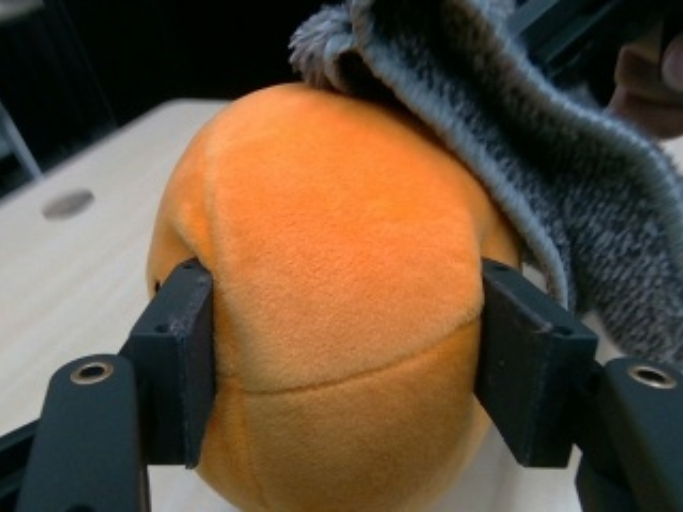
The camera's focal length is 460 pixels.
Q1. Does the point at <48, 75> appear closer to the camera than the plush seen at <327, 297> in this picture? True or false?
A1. False.

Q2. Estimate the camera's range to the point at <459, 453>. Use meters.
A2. 0.093 metres.

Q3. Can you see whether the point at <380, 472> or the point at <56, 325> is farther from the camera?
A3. The point at <56, 325>.

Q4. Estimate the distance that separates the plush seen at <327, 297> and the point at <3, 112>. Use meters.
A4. 2.111 metres.

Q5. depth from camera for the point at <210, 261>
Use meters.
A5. 0.084 metres.

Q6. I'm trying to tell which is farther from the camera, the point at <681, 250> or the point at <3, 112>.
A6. The point at <3, 112>.

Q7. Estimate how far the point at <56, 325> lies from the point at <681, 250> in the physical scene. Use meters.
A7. 0.327 metres.

